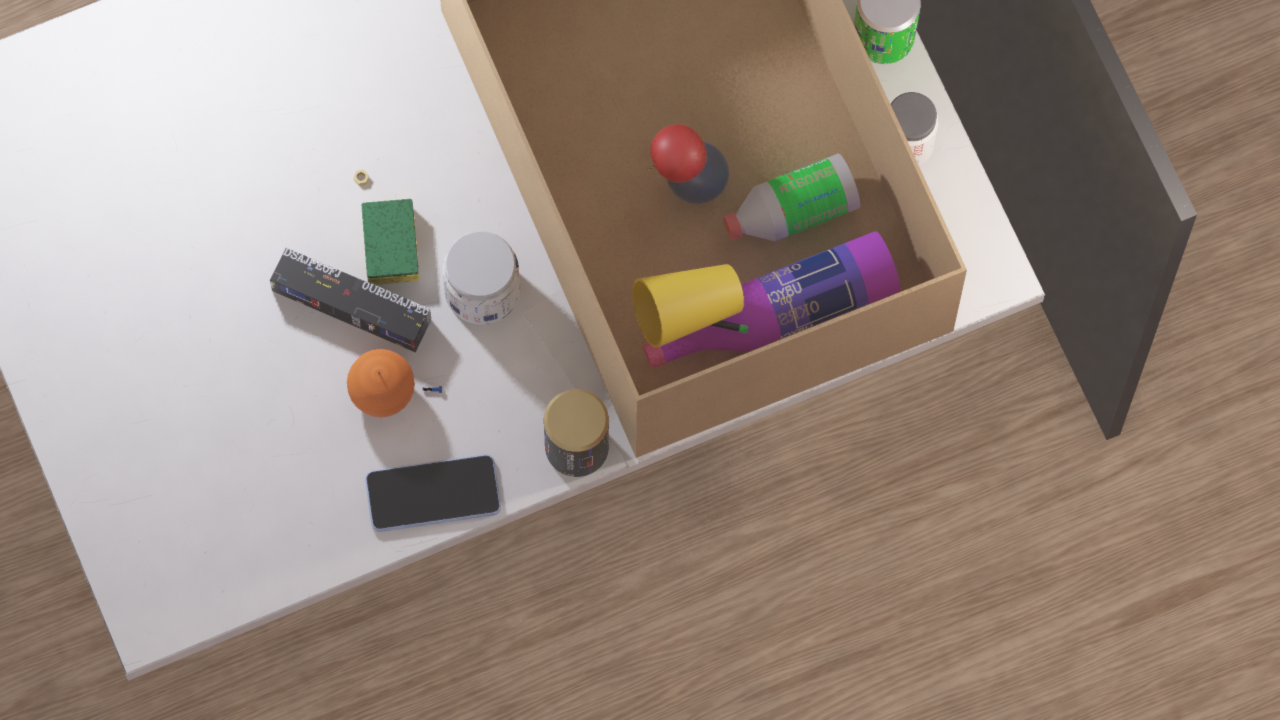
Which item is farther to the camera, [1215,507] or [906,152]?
[1215,507]

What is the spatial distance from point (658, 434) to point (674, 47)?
499mm

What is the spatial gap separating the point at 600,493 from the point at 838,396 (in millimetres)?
343

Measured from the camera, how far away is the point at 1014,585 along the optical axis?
6.210 meters

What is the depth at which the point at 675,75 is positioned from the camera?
5604mm

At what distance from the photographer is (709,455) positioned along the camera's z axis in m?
6.262

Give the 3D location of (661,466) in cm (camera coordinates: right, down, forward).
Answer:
(2.8, 14.0, 625.7)

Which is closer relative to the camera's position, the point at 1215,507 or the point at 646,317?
the point at 646,317

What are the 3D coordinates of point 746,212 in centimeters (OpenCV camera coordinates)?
(12.3, -17.1, 549.6)

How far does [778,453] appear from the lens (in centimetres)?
626.3

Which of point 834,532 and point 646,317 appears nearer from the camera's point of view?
point 646,317

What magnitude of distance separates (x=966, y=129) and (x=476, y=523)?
1.205m

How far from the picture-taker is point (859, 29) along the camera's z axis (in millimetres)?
5556

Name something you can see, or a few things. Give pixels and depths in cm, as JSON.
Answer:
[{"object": "phone", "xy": [433, 493], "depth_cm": 544.0}]

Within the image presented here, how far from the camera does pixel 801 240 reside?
5542 millimetres

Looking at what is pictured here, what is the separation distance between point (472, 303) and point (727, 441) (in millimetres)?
901

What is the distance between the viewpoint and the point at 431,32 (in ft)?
18.449

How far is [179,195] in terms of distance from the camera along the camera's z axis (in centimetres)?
555.9
